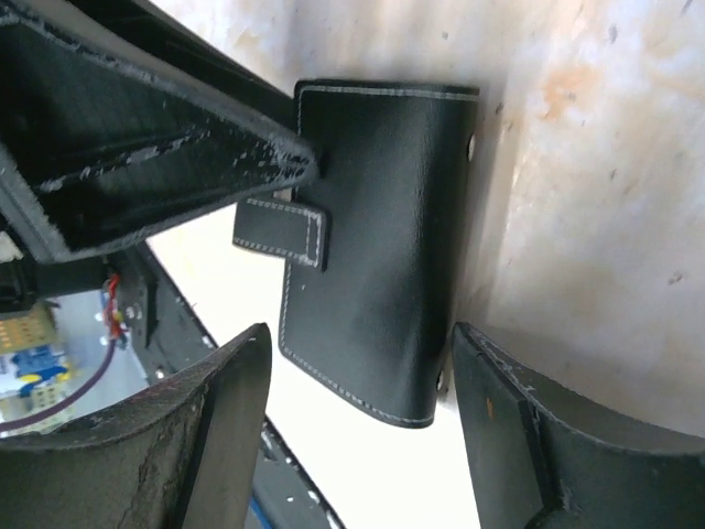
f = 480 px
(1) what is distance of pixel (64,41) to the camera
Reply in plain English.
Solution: The z-distance from the camera to pixel (64,41) is 115mm.
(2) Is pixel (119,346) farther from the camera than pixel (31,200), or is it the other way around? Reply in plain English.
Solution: In terms of distance to the camera, between pixel (119,346) and pixel (31,200) the larger belongs to pixel (119,346).
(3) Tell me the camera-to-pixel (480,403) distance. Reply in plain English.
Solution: The distance from the camera to pixel (480,403) is 111mm.
